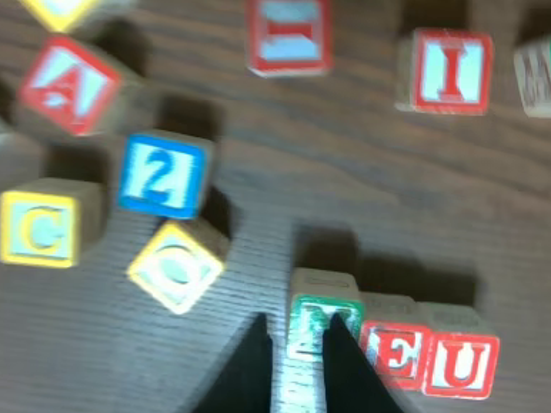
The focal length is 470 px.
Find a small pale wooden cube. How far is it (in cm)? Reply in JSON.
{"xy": [50, 209], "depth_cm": 18.3}
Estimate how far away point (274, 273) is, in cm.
22.1
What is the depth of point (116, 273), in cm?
22.0
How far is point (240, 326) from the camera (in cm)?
22.5
